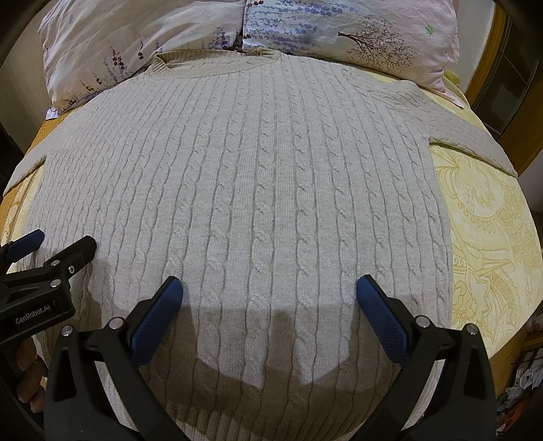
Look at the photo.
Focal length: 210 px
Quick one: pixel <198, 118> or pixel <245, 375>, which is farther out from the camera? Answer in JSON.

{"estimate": "pixel <198, 118>"}

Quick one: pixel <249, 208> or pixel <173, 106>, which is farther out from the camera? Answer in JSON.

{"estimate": "pixel <173, 106>"}

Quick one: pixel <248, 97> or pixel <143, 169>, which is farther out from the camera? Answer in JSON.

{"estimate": "pixel <248, 97>"}

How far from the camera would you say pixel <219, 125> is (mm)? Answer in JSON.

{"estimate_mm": 167}

